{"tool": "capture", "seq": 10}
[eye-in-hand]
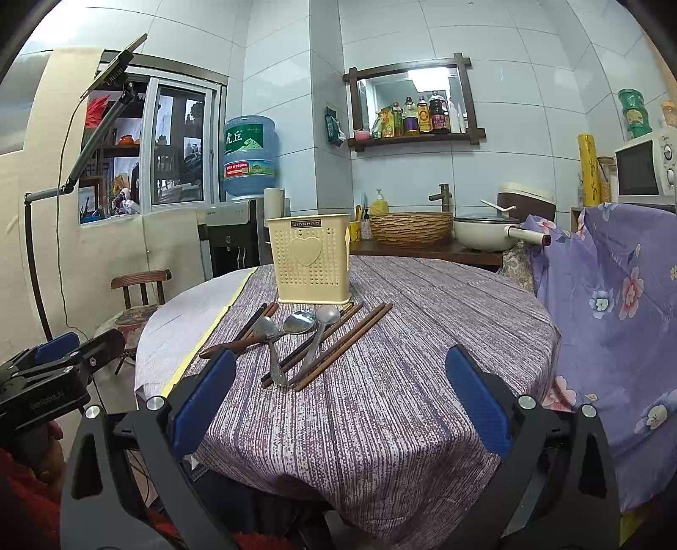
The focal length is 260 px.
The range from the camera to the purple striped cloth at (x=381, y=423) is eighteen centimetres.
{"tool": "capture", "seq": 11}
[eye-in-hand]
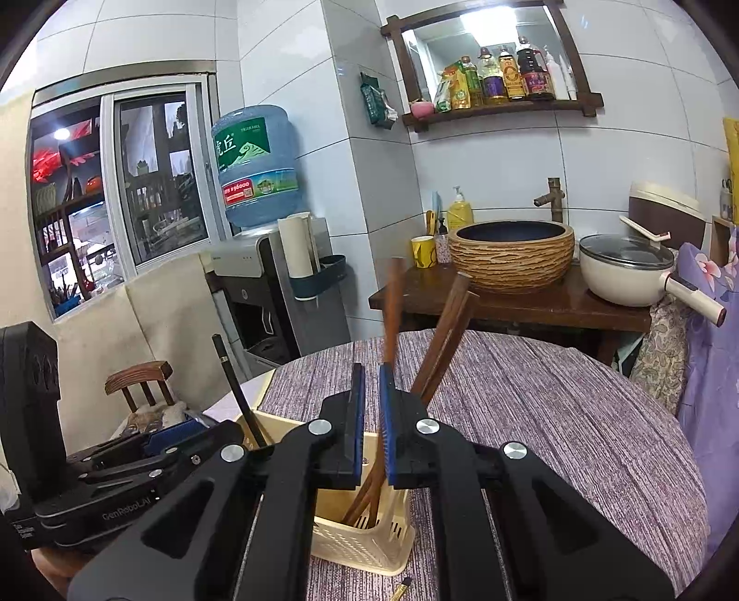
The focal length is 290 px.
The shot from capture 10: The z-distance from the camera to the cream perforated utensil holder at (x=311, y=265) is forty-four centimetres.
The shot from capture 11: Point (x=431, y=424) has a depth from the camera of eight centimetres.
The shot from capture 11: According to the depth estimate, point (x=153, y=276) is seventy-two centimetres from the camera.
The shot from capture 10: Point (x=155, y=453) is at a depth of four centimetres.
